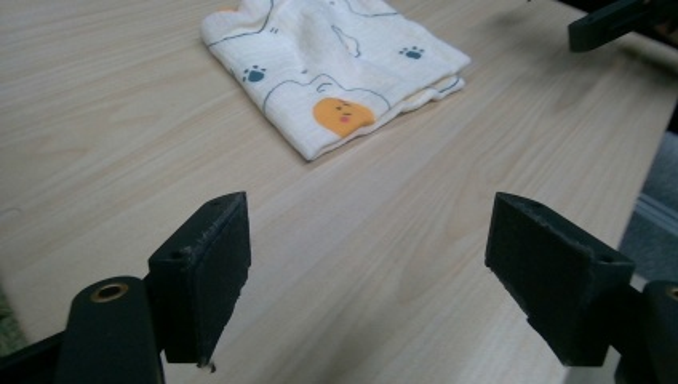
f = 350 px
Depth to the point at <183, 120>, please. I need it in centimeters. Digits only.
20.2
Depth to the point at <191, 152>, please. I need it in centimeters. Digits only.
18.7
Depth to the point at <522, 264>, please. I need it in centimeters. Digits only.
8.3
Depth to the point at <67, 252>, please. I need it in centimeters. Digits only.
14.6
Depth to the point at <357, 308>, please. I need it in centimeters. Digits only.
14.7
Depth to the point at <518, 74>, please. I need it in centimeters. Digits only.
27.5
